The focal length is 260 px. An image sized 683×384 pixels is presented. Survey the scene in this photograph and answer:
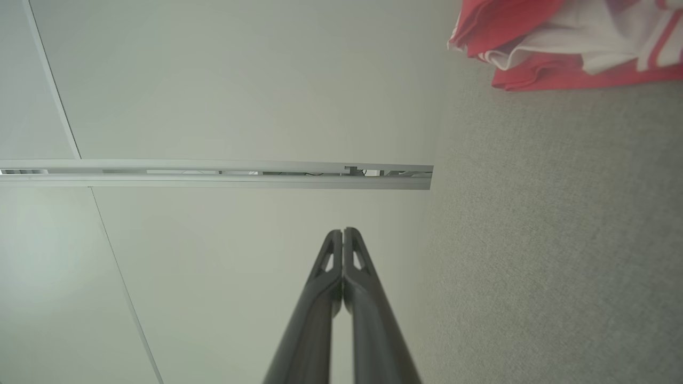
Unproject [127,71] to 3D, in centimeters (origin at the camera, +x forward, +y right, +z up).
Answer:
(51.9, -43.3, 29.3)

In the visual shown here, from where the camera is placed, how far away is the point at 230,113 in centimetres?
56.6

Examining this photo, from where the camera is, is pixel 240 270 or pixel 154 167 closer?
pixel 154 167

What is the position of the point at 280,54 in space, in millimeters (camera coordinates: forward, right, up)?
(542, -125, 334)

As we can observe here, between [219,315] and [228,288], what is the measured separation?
0.101 m

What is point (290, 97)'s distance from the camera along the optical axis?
22.40 inches

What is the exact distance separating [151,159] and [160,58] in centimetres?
21.3

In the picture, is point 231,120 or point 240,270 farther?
point 240,270

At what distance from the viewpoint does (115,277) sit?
695 millimetres

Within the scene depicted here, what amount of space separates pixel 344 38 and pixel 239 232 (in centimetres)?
51.4

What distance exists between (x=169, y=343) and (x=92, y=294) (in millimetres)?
251

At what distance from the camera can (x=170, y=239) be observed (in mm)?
664

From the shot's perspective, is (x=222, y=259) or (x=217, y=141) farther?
(x=222, y=259)

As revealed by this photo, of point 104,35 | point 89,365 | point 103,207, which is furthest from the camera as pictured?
point 89,365

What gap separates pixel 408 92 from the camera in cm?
59.4

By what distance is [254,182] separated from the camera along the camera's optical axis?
0.621 metres

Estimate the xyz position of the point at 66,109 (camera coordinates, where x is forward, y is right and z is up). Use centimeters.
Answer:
(52.6, -57.5, 22.2)

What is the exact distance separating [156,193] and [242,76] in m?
0.340

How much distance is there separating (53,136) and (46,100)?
0.254 ft

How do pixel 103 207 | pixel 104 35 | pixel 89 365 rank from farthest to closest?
1. pixel 89 365
2. pixel 103 207
3. pixel 104 35

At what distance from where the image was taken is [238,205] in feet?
2.130

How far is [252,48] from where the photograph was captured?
534mm

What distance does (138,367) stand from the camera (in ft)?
2.673
